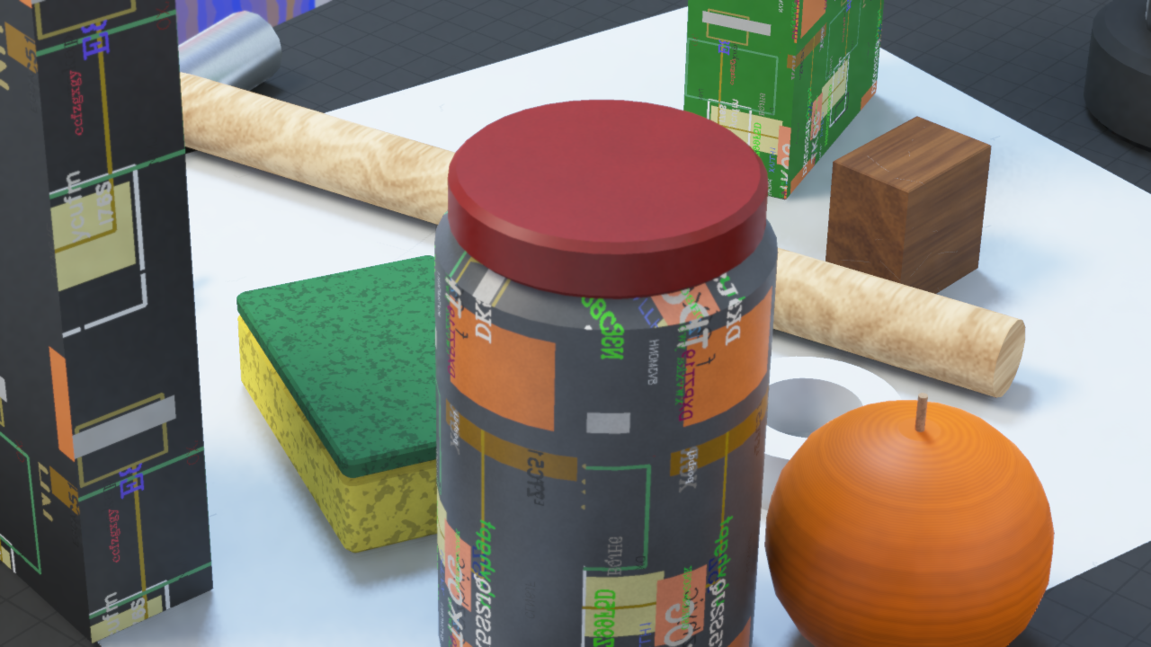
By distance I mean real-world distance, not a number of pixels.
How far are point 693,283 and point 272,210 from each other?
1.067 feet

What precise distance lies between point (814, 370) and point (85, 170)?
247 millimetres

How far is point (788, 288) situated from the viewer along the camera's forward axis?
83.4cm

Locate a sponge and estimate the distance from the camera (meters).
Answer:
(352, 393), 0.758 meters

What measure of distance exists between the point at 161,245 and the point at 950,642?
0.720 ft

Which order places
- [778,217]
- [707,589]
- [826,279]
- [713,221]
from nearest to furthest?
[713,221]
[707,589]
[826,279]
[778,217]

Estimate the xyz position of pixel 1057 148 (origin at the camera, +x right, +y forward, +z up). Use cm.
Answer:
(17.2, 96.3, 6.2)

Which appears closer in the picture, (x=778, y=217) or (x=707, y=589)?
(x=707, y=589)

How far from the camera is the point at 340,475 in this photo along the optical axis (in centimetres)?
73.6

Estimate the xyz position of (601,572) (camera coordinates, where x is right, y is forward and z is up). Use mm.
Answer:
(6, 649, -60)

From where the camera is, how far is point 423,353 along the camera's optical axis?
0.78 m

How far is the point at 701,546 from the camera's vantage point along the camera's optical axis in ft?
2.15

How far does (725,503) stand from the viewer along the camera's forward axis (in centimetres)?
65.4

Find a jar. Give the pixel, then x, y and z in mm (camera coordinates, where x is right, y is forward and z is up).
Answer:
(602, 379), at (6, 620, -13)

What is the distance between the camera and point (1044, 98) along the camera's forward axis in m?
1.00

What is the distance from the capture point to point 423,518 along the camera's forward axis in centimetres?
74.8

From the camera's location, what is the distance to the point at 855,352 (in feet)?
2.73

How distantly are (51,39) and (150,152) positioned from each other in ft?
0.14

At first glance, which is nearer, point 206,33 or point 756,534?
point 756,534
